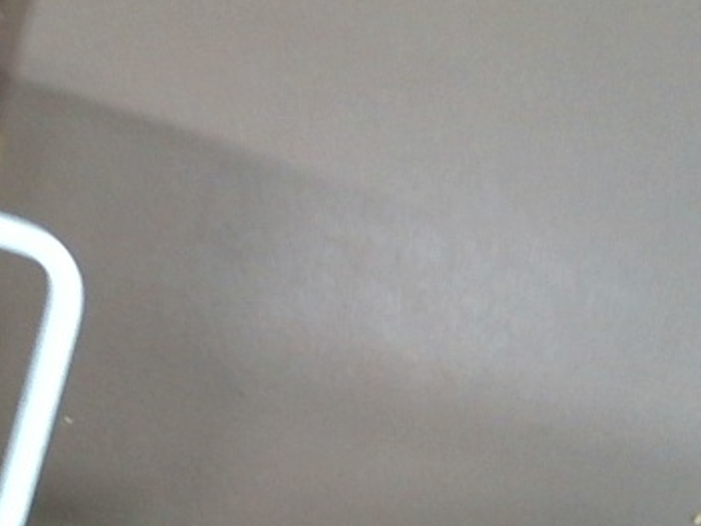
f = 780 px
Estimate the camera's range to pixel (79,185). Give it in centimeters. Round it. Reply in plain English.
As far as I can tell, pixel (79,185) is 32 centimeters from the camera.
Using depth, how far is pixel (250,302) from pixel (450,191)? Give it in centimeters. Round it. Reply in plain English.
The 3D distance between pixel (250,302) and pixel (450,191) comes to 11 centimeters.
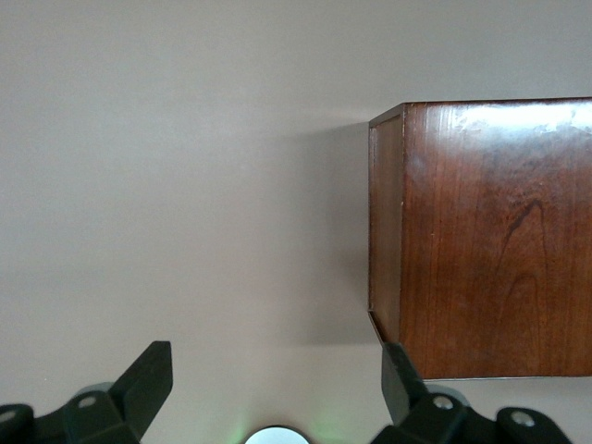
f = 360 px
Estimate the camera's range to pixel (534,415). Give it in centimeters. Round it. Reply in plain English.
As far as I can tell, pixel (534,415) is 10 centimeters from the camera.
Using depth, how far is pixel (573,426) from pixel (81,37)? Give it in centimeters. Round it. Reply in plain English.
The 3D distance between pixel (573,426) and pixel (81,37) comes to 114 centimeters.
